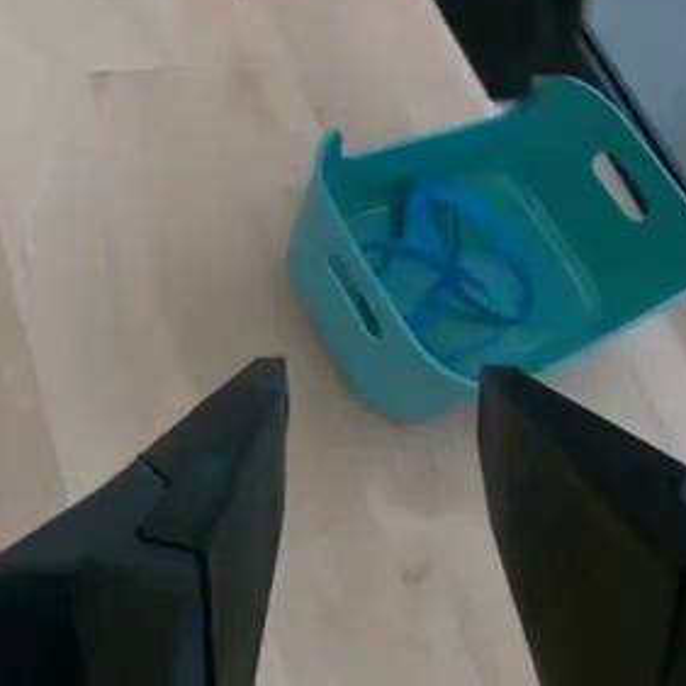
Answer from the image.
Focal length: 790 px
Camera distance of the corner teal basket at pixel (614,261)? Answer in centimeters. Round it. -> 34 centimeters
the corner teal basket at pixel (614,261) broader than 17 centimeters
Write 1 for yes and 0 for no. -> 0
